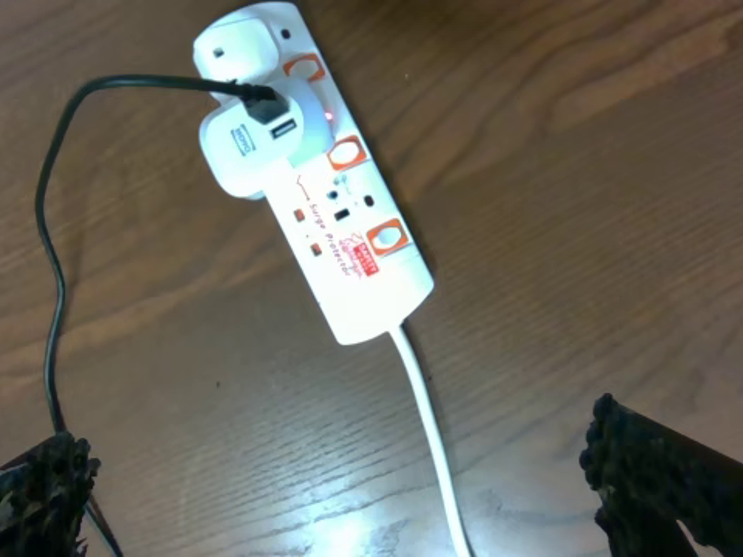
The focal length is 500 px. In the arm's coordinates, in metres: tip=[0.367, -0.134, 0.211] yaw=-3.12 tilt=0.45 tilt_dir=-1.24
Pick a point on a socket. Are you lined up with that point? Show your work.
Socket: pixel (338, 201)
Going straight down, the gripper lands at: (368, 336)
Gap right in the picture ≈ -0.017 m
Gap up in the picture ≈ 0.077 m
Picture right, in the arm's axes = (cos(yaw), sin(yaw)) = (cos(-3.12), sin(-3.12)) = (-1.000, -0.022)
Picture up, in the arm's axes = (-sin(yaw), cos(yaw)) = (0.022, -1.000)
Move = gap right × picture right + gap up × picture up = -0.017 × (-1.000, -0.022) + 0.077 × (0.022, -1.000) = (0.019, -0.077) m
Target = tip + move = (0.367, -0.134) + (0.019, -0.077) = (0.386, -0.211) m
Length of the move = √(0.019² + (-0.077)²) = 0.079 m
Lined up (within 0.02 m)? 0.079 ≥ 0.02, so no
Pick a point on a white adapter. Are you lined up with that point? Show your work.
White adapter: pixel (239, 147)
Going straight down, the gripper lands at: (368, 336)
Gap right in the picture ≈ -0.065 m
Gap up in the picture ≈ 0.101 m
Picture right, in the arm's axes = (cos(yaw), sin(yaw)) = (cos(-3.12), sin(-3.12)) = (-1.000, -0.022)
Picture up, in the arm's axes = (-sin(yaw), cos(yaw)) = (0.022, -1.000)
Move = gap right × picture right + gap up × picture up = -0.065 × (-1.000, -0.022) + 0.101 × (0.022, -1.000) = (0.067, -0.100) m
Target = tip + move = (0.367, -0.134) + (0.067, -0.100) = (0.434, -0.234) m
Length of the move = √(0.067² + (-0.100)²) = 0.120 m
Lined up (within 0.02 m)? 0.120 ≥ 0.02, so no
